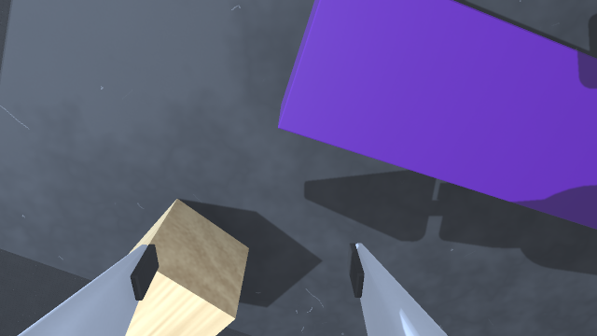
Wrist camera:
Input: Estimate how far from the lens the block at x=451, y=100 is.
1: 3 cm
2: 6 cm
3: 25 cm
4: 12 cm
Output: 4: 12 cm
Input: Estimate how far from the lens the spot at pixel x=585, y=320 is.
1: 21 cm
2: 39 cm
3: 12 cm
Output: 1: 21 cm
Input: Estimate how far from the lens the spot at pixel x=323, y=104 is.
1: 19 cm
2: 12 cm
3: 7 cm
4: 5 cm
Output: 2: 12 cm
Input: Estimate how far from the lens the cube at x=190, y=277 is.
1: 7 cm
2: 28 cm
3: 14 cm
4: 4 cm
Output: 3: 14 cm
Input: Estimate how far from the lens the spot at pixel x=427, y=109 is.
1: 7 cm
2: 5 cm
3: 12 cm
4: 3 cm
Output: 3: 12 cm
